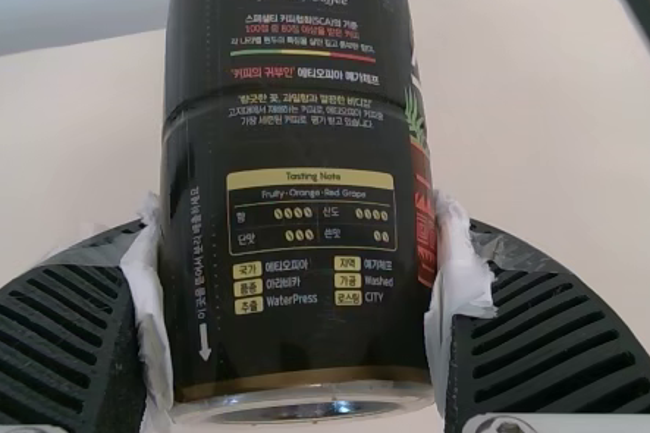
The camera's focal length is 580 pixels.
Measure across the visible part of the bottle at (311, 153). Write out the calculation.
True size ≈ 5.0 cm
Edges: (163, 153), (427, 153)
Apparent size = 427 - 163 = 264 px
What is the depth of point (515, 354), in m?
0.083
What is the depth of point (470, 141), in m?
0.273
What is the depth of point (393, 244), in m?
0.101
